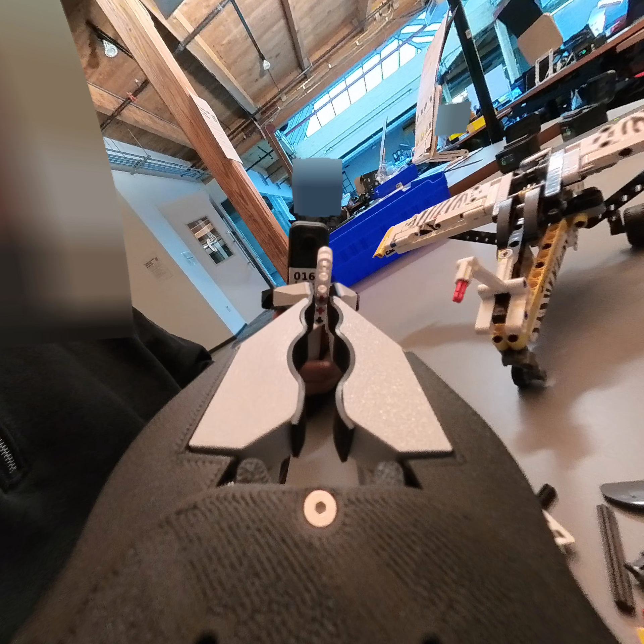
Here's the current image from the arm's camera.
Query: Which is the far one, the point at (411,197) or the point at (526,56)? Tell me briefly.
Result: It would be the point at (526,56).
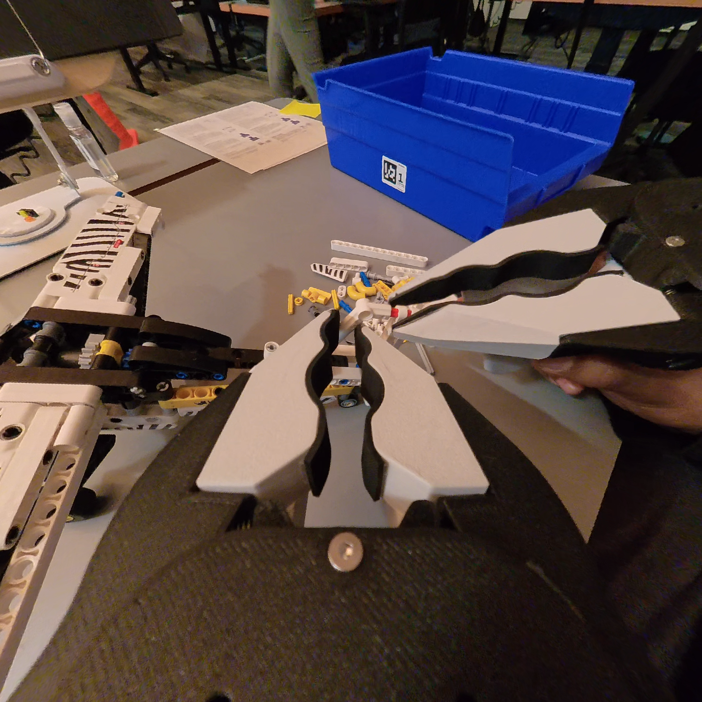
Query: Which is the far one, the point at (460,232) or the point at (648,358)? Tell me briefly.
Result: It would be the point at (460,232).
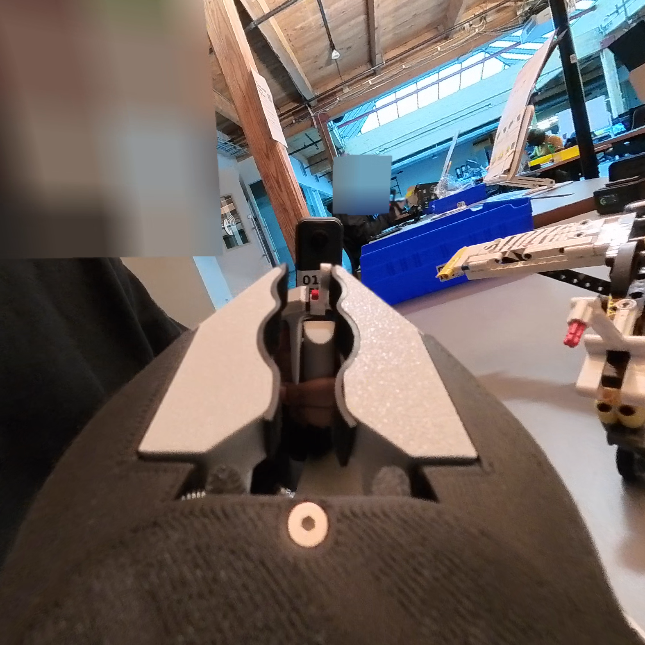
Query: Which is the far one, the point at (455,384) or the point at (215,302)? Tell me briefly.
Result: It would be the point at (215,302).
